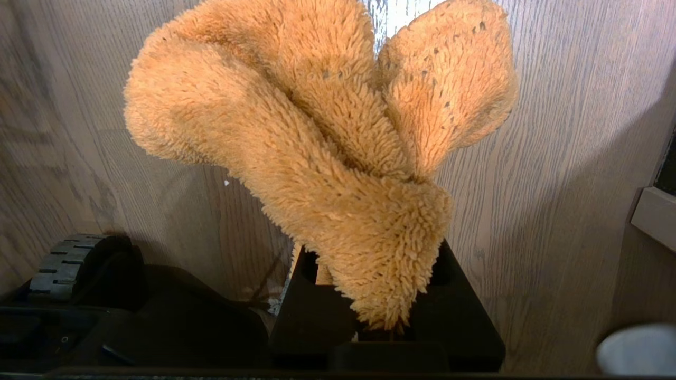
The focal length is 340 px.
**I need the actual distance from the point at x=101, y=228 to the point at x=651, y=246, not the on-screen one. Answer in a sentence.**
The distance from the point at x=101, y=228 to the point at x=651, y=246 is 82.0 cm.

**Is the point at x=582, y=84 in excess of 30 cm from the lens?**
yes

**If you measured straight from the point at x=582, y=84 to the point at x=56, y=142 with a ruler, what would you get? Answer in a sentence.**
In the real scene, the point at x=582, y=84 and the point at x=56, y=142 are separated by 66.9 cm, point to point.

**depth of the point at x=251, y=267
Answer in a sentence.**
In camera coordinates, the point at x=251, y=267 has a depth of 52.3 cm.

